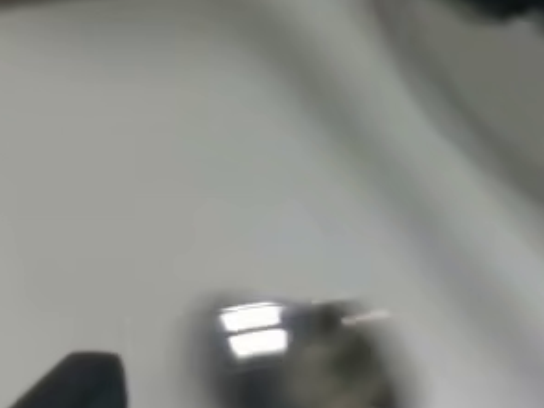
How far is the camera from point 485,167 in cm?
80.1

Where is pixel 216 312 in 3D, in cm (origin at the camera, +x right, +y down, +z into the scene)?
(-2.2, 4.4, 46.8)

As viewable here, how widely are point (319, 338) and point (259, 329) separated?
0.082 feet

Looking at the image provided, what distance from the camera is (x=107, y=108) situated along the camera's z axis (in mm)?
498

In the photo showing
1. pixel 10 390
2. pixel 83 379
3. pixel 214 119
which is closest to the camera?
pixel 83 379

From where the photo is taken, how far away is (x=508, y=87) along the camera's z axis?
791 millimetres

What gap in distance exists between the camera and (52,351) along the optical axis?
0.388 m

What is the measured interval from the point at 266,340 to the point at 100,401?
1.122 ft

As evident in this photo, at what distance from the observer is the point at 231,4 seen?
655mm

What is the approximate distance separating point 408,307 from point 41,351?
26.3 cm

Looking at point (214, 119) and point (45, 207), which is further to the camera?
point (214, 119)

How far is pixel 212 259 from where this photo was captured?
491mm

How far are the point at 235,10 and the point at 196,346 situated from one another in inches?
10.60

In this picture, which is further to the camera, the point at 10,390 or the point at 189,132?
the point at 189,132

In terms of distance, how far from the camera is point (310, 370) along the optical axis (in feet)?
1.443

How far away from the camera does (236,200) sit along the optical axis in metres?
0.534

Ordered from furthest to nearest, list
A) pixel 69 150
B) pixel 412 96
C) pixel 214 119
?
pixel 412 96 > pixel 214 119 > pixel 69 150

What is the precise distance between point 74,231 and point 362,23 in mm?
417

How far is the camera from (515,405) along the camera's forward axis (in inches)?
23.84

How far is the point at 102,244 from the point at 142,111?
0.096m

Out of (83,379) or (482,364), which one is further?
(482,364)

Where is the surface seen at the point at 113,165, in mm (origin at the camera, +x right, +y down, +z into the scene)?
(-66, -16, 477)

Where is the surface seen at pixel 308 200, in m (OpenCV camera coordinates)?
(0.019, -0.002, 0.589)
